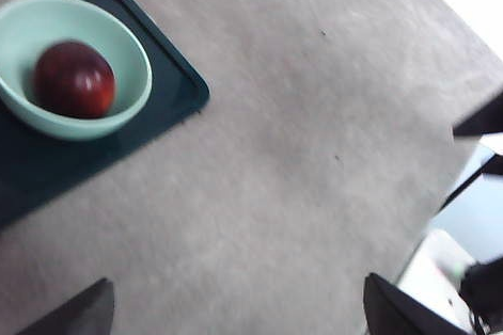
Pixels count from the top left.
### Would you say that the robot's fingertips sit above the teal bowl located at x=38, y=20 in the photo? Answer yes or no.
No

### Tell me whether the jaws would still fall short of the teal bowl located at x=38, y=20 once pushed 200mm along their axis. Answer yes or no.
Yes

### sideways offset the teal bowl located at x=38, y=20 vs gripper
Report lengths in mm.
Left 165mm

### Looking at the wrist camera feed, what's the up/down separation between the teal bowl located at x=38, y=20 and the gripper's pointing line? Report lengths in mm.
Up 49mm

